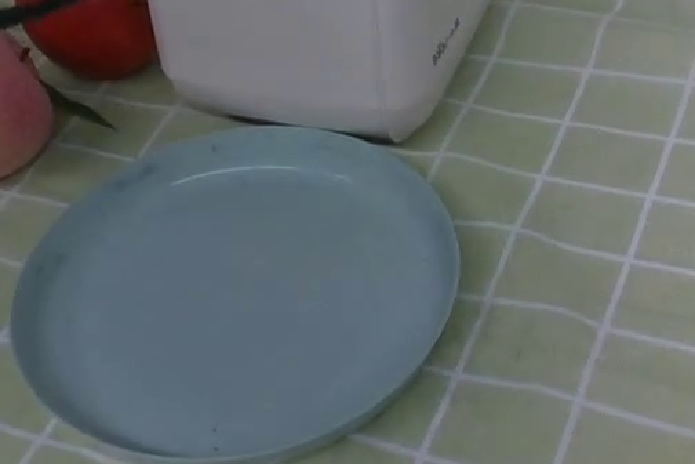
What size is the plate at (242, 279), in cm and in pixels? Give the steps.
Real span: about 18.4 cm
Opposite edges: (40, 399), (439, 198)
Span in the image = sqrt((439 - 40)^2 + (399 - 198)^2) = 447 px
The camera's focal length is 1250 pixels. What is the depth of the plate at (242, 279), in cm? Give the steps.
Distance from the camera = focal length * real span / span in the image = 1250 * 18.4 / 447 = 51.5 cm
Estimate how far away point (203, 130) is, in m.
0.624
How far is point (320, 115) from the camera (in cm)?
56.4
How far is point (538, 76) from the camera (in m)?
0.612
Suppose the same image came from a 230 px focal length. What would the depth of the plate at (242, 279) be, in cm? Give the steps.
Distance from the camera = focal length * real span / span in the image = 230 * 18.4 / 447 = 9.5 cm
